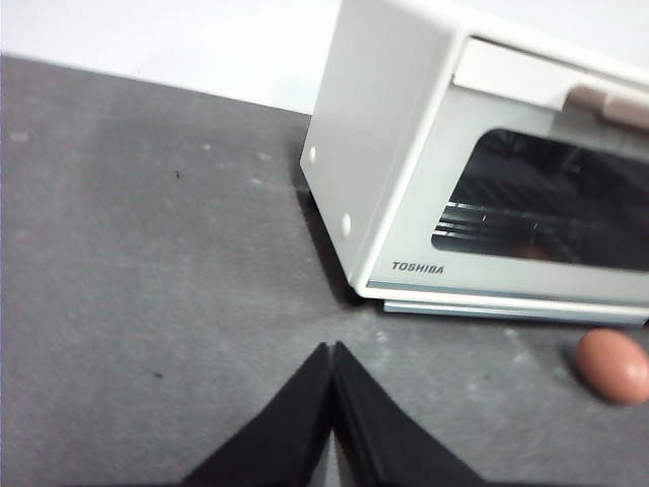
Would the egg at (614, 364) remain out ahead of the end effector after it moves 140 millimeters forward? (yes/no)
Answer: Yes.
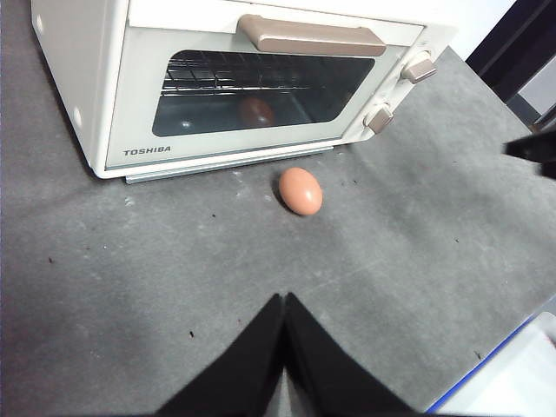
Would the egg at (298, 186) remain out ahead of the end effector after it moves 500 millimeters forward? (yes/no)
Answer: No.
